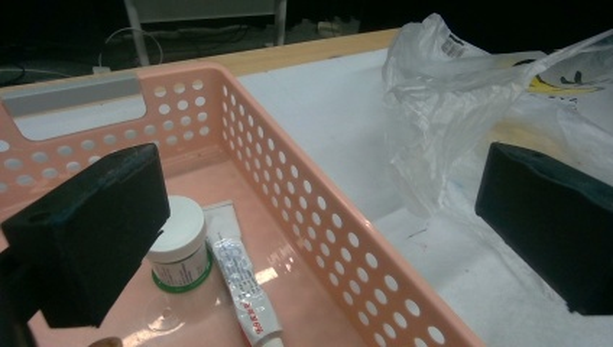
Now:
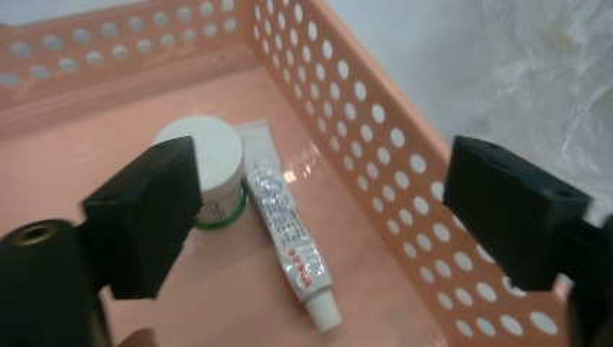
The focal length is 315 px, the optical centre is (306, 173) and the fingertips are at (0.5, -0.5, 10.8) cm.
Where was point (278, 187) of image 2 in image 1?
[237, 252]
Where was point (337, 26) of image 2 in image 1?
[274, 127]
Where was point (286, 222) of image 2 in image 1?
[243, 280]
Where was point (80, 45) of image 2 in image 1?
[85, 151]
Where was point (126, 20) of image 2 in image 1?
[123, 132]
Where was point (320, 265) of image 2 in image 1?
[270, 315]
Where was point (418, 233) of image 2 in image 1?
[366, 300]
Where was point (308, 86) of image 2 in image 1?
[262, 172]
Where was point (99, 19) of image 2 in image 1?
[102, 132]
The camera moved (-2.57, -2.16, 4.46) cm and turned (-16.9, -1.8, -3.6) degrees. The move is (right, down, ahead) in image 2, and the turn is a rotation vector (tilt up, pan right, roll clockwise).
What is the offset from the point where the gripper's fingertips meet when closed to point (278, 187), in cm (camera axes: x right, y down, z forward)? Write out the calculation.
Match in image 1: (237, 252)
Lens distortion: small
Without the rotation = (237, 252) rotated by (16.9, 1.8, 3.6) degrees = (247, 153)
Parallax in y = 153 - 187 = -34 px
Pixels from centre = 153 - 173 = -20 px
Depth = (focal length * move down - pixels from centre * move ahead) / parallax = (315 * (-2.16) - (-20) * 4.46) / (-34) = (-680.4 - (-89.2)) / (-34) = -591.2 / (-34) = 17.4 cm
Right of the camera = (x - centre x) * depth / focal length = (278 - 306) * 17.4 / 315 = -1.5 cm
Down from the camera = (y - centre y) * depth / focal length = (187 - 173) * 17.4 / 315 = 0.8 cm
Offset = (right, down, depth) - fingertips = (-1.5, 0.8, 17.4) - (0.5, -0.5, 10.8) = (-2.0, 1.3, 6.6) cm
Would closing now pinch that exact spot? no
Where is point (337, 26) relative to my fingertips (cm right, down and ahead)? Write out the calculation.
Match in image 1: (274, 127)
Lens distortion: small
Without the rotation = (274, 127) rotated by (16.9, 1.8, 3.6) degrees = (288, 23)
Parallax in x = 288 - 337 = -49 px
Pixels from centre = 288 - 306 = -18 px
Depth = (focal length * move right - pixels from centre * move ahead) / parallax = (315 * (-2.57) - (-18) * 4.46) / (-49) = (-809.55 - (-80.28)) / (-49) = -729.27 / (-49) = 14.9 cm
Right of the camera = (x - centre x) * depth / focal length = (337 - 306) * 14.9 / 315 = 1.5 cm
Down from the camera = (y - centre y) * depth / focal length = (26 - 173) * 14.9 / 315 = -7.0 cm
Offset = (right, down, depth) - fingertips = (1.5, -7.0, 14.9) - (0.5, -0.5, 10.8) = (1.0, -6.5, 4.1) cm
Would closing now pinch that exact spot? no
